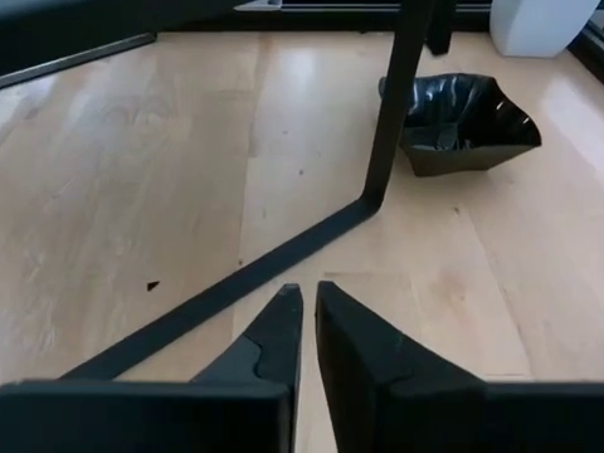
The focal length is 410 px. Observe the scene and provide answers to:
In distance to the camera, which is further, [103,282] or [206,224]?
[206,224]

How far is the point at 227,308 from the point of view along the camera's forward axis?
0.205m

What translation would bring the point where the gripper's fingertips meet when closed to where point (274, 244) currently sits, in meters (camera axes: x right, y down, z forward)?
(-0.016, -0.009, 0.125)

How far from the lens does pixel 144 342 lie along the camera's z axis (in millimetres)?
189

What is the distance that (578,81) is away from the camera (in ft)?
1.233

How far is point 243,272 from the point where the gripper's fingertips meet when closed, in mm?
115

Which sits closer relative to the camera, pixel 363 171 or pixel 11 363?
pixel 11 363

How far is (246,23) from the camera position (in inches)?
16.81

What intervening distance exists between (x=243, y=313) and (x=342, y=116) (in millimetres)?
191

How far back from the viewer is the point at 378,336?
74 millimetres

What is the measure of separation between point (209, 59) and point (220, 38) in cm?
4.8

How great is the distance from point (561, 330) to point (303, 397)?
0.429ft

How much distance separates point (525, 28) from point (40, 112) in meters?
0.427

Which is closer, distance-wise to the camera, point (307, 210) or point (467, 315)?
point (467, 315)

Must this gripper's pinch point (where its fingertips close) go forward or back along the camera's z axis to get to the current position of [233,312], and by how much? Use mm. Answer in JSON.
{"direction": "forward", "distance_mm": 94}

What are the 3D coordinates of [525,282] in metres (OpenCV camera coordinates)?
(0.118, 0.030, 0.226)

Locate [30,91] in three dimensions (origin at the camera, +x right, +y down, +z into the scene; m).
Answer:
(-0.240, -0.120, 0.336)

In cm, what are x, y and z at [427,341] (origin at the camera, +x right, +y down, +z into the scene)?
(5.9, 5.5, 19.9)

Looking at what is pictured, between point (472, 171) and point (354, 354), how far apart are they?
0.247 m

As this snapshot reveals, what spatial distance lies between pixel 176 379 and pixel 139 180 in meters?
0.144

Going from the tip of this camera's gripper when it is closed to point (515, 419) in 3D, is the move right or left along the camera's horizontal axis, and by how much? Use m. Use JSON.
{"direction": "right", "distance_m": 0.018}

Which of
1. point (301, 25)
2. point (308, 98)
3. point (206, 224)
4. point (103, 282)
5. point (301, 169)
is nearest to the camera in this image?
point (103, 282)

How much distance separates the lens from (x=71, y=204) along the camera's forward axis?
0.811 feet

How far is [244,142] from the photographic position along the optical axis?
299 millimetres

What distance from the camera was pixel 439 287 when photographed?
221 millimetres

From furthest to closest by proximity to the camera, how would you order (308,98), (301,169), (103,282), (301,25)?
(301,25), (308,98), (301,169), (103,282)

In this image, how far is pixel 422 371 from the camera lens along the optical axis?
6.2cm
